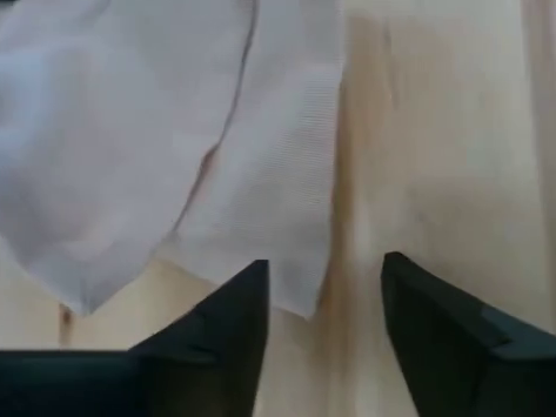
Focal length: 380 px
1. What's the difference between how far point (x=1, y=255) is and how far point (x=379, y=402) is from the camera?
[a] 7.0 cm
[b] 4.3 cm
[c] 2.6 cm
[a] 7.0 cm
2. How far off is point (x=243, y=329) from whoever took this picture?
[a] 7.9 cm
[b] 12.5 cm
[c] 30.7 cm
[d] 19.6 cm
[a] 7.9 cm
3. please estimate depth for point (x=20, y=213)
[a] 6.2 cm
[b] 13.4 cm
[b] 13.4 cm
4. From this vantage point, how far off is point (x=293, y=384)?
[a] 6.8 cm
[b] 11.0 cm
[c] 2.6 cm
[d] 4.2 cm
[b] 11.0 cm
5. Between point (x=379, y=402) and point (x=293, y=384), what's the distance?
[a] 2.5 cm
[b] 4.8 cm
[a] 2.5 cm
